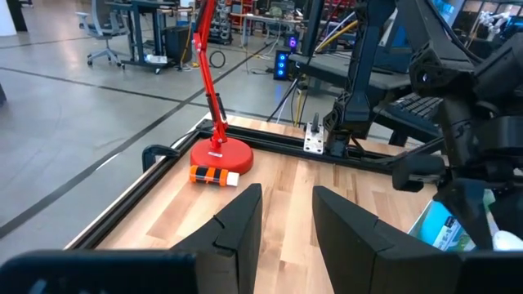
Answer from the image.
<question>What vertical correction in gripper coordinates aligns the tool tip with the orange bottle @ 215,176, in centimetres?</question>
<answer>down 18 centimetres</answer>
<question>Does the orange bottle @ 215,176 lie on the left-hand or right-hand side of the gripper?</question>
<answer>left</answer>
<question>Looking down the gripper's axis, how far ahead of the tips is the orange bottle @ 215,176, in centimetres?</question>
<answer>39 centimetres</answer>
